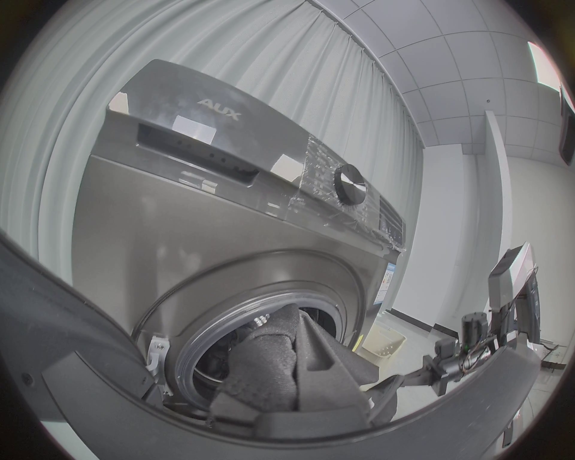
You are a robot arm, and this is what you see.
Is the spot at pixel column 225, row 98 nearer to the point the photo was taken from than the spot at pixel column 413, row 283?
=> yes
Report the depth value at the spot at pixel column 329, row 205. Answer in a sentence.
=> Looking through the camera, the spot at pixel column 329, row 205 is about 19.6 cm away.
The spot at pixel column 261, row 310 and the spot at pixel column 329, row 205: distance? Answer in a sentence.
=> The estimated distance from the spot at pixel column 329, row 205 to the spot at pixel column 261, row 310 is 16.1 cm.
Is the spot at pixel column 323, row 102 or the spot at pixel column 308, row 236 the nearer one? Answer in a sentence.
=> Measured from the camera, the closer of the spot at pixel column 323, row 102 and the spot at pixel column 308, row 236 is the spot at pixel column 308, row 236.
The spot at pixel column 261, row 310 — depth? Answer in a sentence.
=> From where the picture was taken, the spot at pixel column 261, row 310 is about 18.2 cm away.
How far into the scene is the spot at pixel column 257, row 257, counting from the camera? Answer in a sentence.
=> The spot at pixel column 257, row 257 appears at a camera distance of 17.5 cm.
